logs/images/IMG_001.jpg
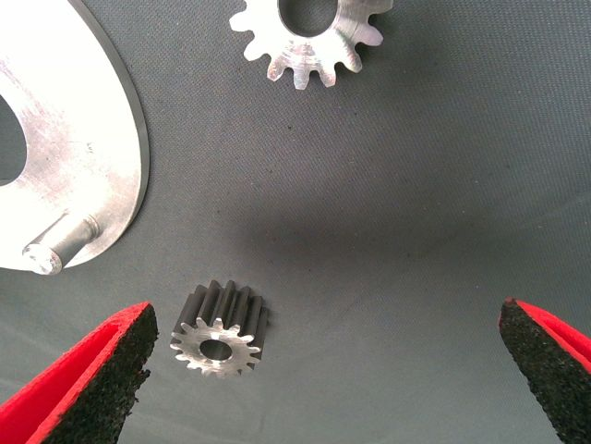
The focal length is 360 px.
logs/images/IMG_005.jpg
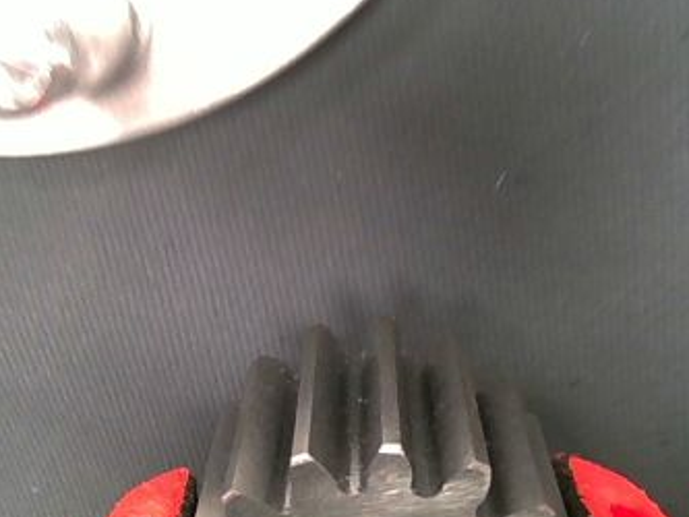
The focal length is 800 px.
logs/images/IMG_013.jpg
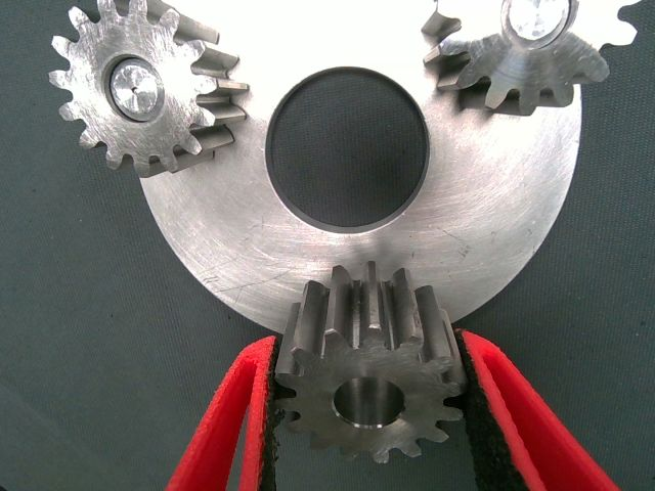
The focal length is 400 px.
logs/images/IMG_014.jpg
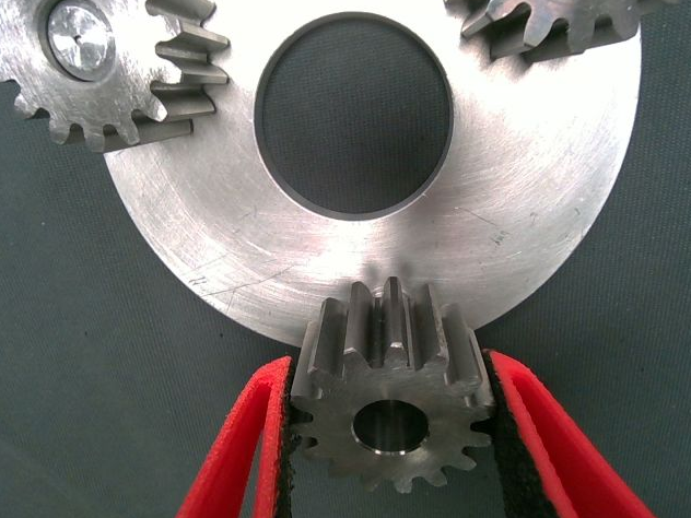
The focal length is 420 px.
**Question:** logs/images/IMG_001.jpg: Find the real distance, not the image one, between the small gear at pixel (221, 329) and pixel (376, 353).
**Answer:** 8.8 cm

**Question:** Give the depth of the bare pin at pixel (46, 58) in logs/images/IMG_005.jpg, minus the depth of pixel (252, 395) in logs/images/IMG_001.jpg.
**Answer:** -14.5 cm

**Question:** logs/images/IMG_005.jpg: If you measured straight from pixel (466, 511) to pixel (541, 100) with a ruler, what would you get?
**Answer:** 5.4 cm

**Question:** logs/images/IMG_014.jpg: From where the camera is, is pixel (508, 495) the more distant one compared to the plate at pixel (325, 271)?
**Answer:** nope

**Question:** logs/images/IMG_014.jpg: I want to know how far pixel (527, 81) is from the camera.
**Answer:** 9.7 cm

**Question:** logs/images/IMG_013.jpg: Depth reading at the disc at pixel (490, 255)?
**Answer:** 12.5 cm

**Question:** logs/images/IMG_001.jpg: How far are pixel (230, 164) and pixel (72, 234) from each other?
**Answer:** 6.7 cm

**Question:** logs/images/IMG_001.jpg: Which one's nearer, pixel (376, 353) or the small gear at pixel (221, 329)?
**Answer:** the small gear at pixel (221, 329)

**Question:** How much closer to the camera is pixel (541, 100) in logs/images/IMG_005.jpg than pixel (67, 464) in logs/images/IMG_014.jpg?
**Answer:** 6.0 cm

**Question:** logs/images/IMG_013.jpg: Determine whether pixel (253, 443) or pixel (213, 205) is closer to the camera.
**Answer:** pixel (253, 443)

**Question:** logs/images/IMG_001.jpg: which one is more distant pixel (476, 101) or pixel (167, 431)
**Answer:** pixel (167, 431)

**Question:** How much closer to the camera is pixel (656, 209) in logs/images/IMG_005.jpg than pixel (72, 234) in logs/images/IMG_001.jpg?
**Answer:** 2.8 cm

